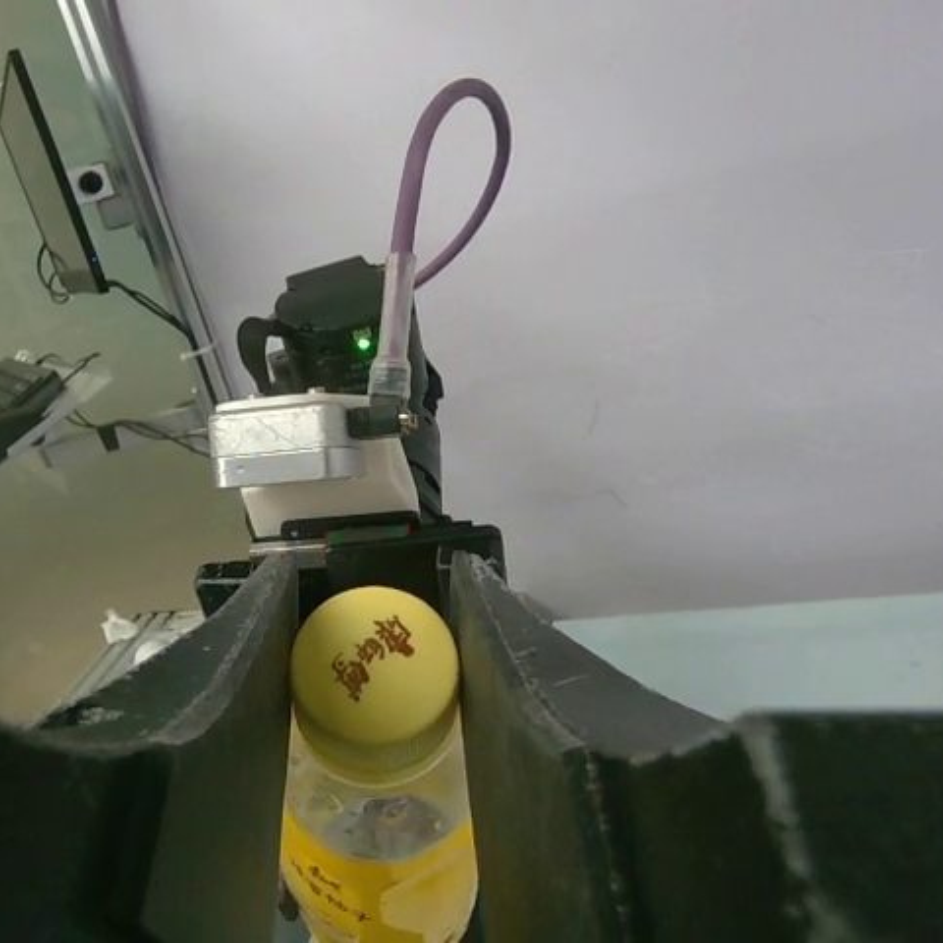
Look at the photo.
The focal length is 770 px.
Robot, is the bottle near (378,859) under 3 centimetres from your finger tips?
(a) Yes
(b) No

b

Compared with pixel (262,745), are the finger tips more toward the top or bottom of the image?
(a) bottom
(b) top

b

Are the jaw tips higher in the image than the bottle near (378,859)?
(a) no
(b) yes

b

